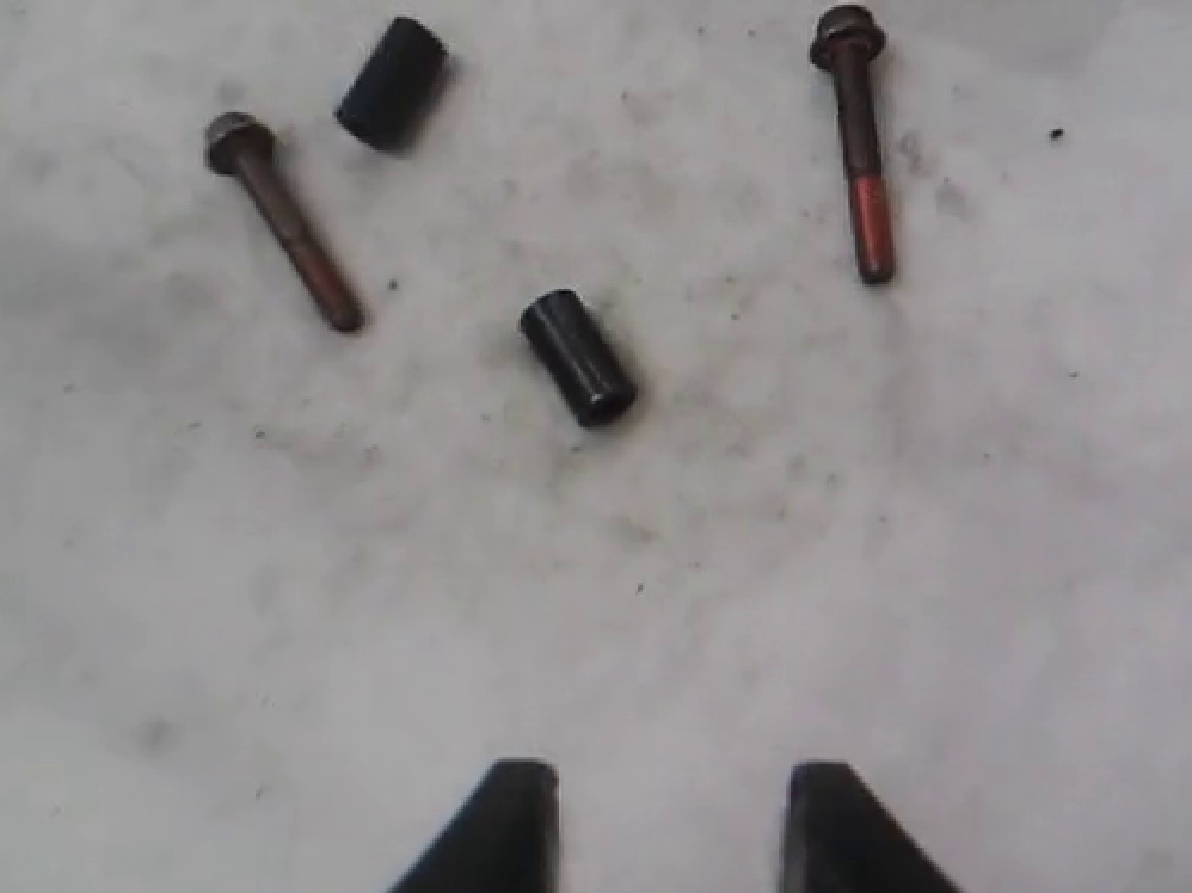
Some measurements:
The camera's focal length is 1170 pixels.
The real-world width of the sleeve is close to 17 mm.
Tip to tip, the sleeve measures about 38 mm.
In camera coordinates, the bolt has a depth of 309 mm.
The depth at the sleeve is 302 mm.
